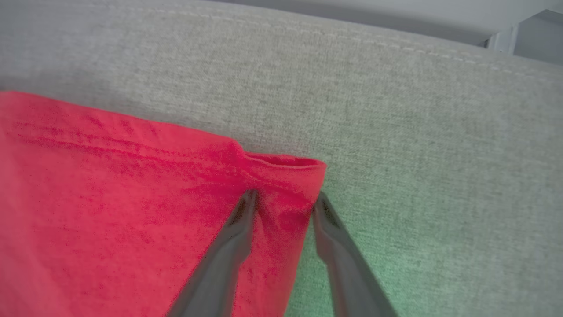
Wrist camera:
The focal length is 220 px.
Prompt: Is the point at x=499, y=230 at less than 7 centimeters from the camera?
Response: no

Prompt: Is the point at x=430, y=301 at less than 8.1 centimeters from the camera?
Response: no

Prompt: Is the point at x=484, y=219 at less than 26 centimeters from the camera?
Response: yes

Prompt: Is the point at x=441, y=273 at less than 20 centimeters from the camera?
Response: yes

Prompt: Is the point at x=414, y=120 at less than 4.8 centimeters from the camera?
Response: no

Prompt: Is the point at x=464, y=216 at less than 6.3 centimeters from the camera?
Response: no

